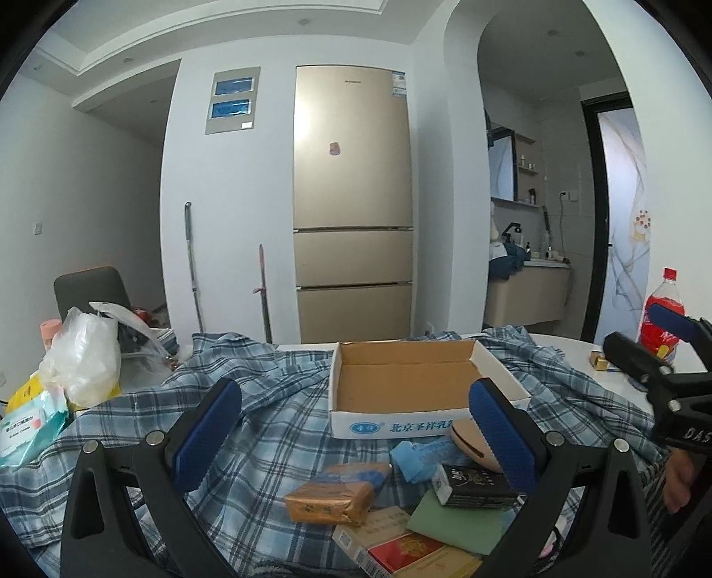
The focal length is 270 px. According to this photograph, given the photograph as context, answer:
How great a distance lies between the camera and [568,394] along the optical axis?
0.961 ft

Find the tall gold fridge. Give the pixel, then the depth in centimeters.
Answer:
[352,196], 110.1 centimeters

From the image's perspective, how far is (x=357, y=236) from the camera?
1.147 meters

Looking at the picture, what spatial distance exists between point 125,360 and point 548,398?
2.074 ft

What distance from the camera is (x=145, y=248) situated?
2.644 m

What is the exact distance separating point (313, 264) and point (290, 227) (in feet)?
1.796

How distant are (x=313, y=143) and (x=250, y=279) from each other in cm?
91.8

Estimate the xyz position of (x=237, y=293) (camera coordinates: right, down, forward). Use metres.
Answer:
(-0.737, -0.043, 1.597)

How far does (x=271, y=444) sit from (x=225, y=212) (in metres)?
1.556

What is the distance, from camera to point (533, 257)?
5.935 feet

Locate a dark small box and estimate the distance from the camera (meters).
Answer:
[476,484], 0.159 meters

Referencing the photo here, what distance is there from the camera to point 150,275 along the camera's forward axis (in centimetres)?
277.1

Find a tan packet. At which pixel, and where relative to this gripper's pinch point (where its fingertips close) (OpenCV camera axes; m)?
(331,499), offset (-0.016, 0.093, 0.010)

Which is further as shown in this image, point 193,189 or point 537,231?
point 537,231

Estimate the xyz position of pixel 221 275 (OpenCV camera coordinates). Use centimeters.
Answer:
(-83.6, -15.3, 155.2)

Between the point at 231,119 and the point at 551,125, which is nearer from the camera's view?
the point at 231,119

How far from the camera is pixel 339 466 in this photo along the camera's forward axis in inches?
8.21

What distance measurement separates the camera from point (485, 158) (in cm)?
122.5

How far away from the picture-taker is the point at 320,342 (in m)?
1.233

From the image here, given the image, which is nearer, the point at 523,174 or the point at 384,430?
the point at 384,430

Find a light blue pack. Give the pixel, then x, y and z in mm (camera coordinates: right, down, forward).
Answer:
[422, 453], at (59, 135, 209)
